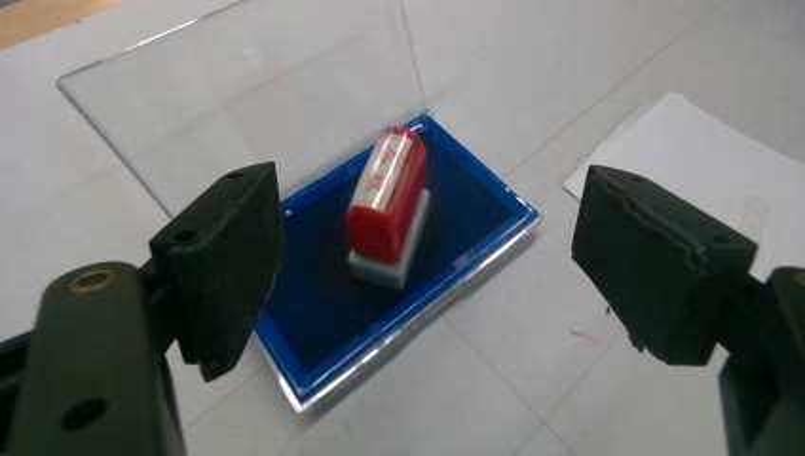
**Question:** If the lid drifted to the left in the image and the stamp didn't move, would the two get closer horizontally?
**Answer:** No.

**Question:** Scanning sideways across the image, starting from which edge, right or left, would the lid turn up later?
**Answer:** Right.

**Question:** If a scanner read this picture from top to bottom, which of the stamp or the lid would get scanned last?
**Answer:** The stamp.

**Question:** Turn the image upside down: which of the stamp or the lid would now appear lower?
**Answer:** The lid.

